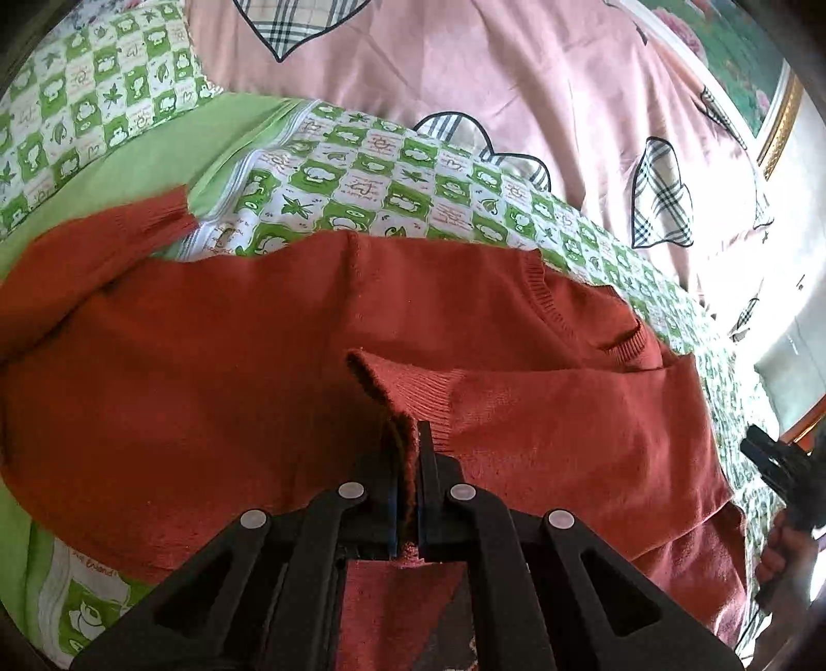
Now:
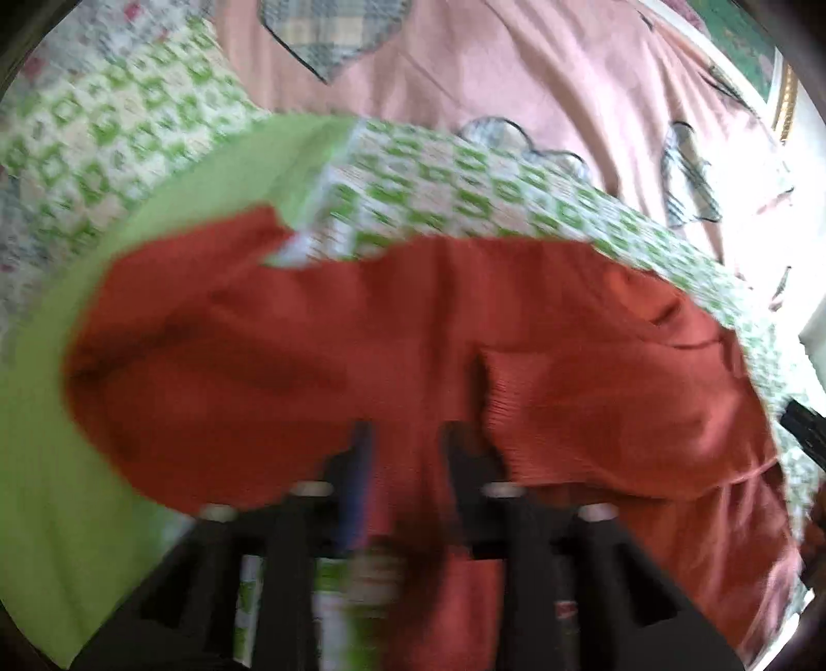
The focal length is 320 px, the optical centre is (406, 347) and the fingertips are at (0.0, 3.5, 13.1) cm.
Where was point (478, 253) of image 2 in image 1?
[395, 253]
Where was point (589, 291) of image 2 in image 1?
[530, 307]
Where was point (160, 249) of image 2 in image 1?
[65, 234]
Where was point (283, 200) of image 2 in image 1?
[198, 184]
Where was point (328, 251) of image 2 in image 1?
[228, 243]
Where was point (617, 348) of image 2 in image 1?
[553, 377]
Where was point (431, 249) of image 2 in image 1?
[336, 245]
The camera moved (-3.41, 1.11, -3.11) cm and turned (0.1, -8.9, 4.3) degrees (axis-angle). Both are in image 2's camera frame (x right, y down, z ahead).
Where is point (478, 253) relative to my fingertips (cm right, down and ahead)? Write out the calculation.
Match in image 1: (395, 253)
Lens distortion: too large to triangulate
Depth ≈ 24.1 cm
Right of the camera ≈ 5.7 cm
Down from the camera ≈ -7.4 cm
From the fingertips = (right, down, depth) - fingertips = (5.7, -7.4, 24.1) - (0.0, 3.5, 13.1) = (5.7, -10.9, 11.0) cm
Would closing now pinch that exact spot? no
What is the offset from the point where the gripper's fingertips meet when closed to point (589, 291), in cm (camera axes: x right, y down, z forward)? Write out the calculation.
Match in image 1: (530, 307)
Lens distortion: too large to triangulate
Depth ≈ 24.9 cm
Right of the camera ≈ 16.4 cm
Down from the camera ≈ -5.0 cm
From the fingertips = (right, down, depth) - fingertips = (16.4, -5.0, 24.9) - (0.0, 3.5, 13.1) = (16.4, -8.5, 11.8) cm
Would closing now pinch that exact spot? no
